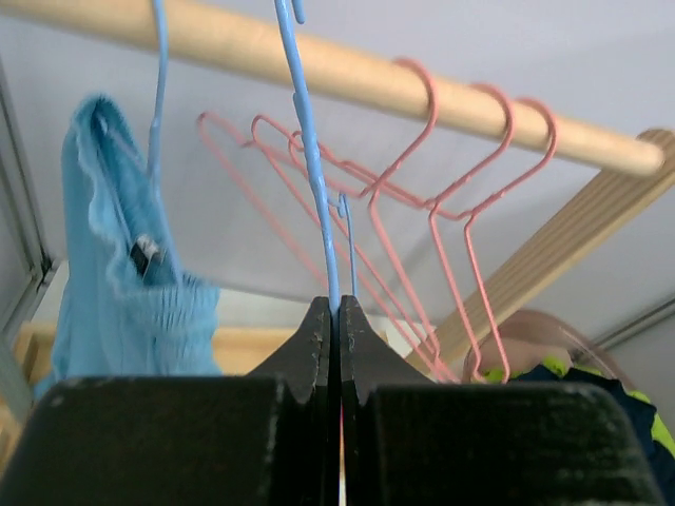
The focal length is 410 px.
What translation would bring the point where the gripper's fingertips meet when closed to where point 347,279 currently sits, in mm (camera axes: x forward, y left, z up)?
(625, -22, -28)

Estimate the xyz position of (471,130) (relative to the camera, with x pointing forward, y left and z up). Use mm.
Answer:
(260, -86, 80)

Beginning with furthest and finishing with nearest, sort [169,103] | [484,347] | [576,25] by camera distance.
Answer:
1. [484,347]
2. [169,103]
3. [576,25]

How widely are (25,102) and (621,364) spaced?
47.92 inches

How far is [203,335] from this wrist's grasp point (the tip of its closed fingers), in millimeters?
122

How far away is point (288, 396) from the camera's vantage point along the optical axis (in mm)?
39

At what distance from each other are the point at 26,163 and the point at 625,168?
686 millimetres

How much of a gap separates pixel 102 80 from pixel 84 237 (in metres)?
0.23

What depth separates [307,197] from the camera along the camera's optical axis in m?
0.61

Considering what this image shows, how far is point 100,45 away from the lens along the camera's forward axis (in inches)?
17.13

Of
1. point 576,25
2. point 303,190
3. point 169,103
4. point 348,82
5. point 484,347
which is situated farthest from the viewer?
point 484,347

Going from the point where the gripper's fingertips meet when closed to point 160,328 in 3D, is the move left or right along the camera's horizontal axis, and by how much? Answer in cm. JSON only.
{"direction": "left", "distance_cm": 10.0}

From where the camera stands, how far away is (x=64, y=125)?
50.9cm

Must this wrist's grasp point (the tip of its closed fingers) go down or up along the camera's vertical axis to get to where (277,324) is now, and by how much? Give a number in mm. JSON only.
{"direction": "down", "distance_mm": 111}

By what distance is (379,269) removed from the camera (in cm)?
75.4

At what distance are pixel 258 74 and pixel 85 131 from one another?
0.20 metres

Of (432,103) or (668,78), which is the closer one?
(432,103)

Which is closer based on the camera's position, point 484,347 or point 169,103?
point 169,103

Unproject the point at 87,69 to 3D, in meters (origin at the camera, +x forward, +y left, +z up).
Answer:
(0.454, 0.277, 0.207)

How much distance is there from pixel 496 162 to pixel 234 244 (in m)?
0.42

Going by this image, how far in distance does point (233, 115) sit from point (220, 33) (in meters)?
0.32

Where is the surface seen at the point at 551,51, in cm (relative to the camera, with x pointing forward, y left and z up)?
(44.5, -23.6, 22.5)

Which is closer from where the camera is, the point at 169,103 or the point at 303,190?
the point at 169,103

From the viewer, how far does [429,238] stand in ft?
2.27

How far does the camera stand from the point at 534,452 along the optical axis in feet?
0.10

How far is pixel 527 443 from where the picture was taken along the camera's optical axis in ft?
0.10

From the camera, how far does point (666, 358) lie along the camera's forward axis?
85.9 centimetres
